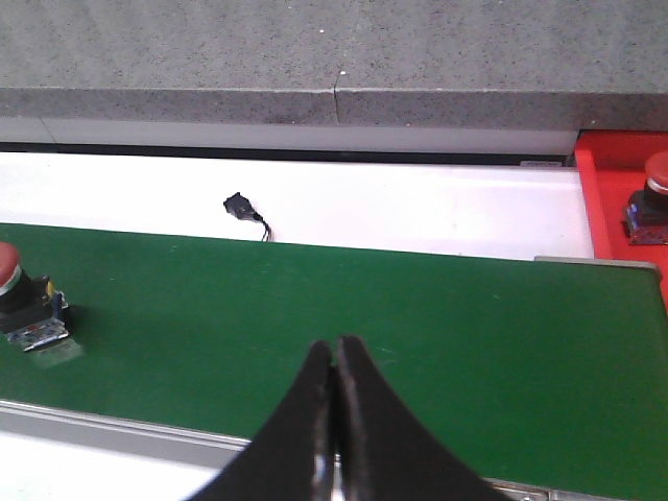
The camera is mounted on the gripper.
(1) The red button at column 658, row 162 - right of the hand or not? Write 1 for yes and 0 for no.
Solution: 1
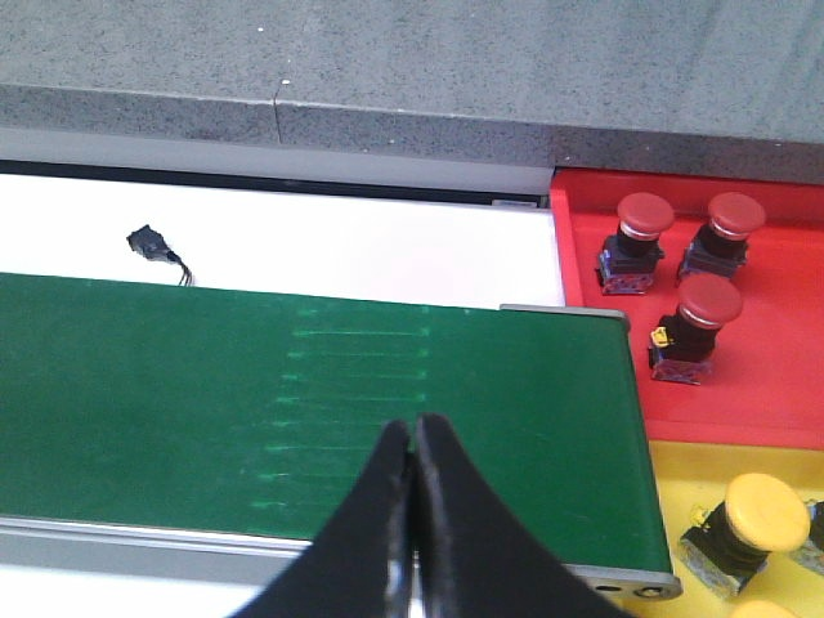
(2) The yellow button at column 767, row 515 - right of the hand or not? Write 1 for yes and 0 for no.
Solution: 1
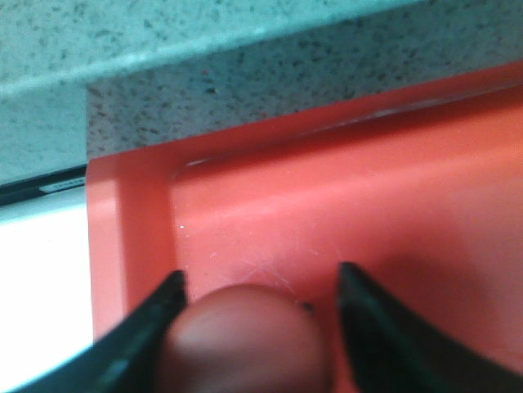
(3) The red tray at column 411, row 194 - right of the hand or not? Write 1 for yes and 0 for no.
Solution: 1
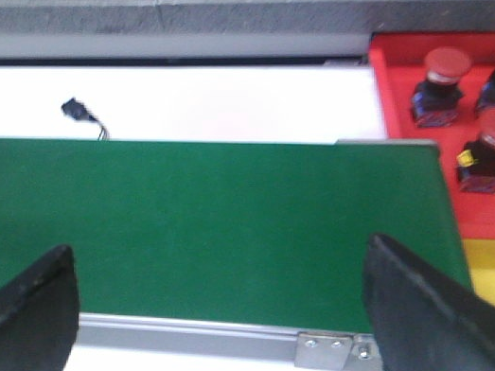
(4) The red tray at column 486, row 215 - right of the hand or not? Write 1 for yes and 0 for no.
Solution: 1
